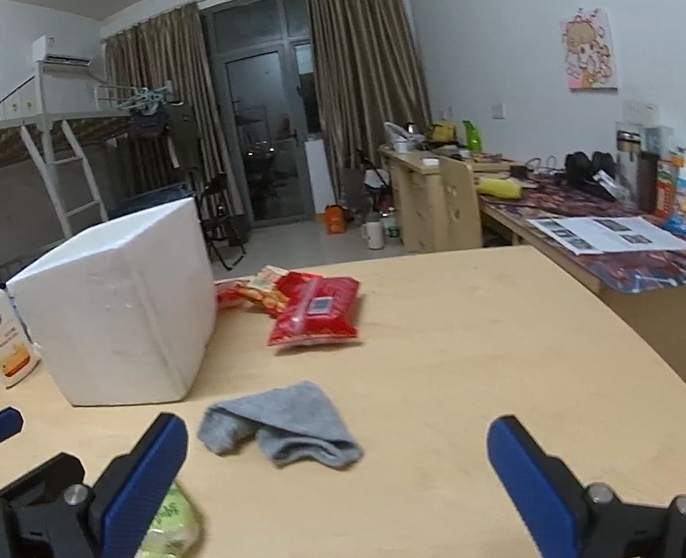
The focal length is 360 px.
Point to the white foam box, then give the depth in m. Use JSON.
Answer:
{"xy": [118, 313], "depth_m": 0.263}

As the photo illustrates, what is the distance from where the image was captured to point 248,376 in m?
0.336

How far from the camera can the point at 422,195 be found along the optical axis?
174.3 centimetres

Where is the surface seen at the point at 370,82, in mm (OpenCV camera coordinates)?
(274, -1972, 3222)

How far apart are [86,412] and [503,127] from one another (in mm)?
2162

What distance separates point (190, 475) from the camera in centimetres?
22.6

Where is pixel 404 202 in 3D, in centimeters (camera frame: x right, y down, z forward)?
(43.5, -54.4, 249.2)

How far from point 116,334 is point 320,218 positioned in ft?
11.852

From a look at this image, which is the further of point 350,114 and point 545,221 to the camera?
point 350,114

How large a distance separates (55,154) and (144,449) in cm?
364.8

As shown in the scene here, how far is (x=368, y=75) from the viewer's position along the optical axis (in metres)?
3.196

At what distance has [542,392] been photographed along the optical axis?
25.9cm

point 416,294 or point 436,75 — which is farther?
point 436,75

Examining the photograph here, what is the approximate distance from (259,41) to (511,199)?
3.546 m

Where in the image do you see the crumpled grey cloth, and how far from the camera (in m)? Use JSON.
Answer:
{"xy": [283, 425], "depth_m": 0.233}

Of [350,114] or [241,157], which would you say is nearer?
[350,114]

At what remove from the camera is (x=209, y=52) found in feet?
10.327

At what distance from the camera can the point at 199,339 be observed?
366 millimetres

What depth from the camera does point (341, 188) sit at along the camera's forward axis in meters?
3.516
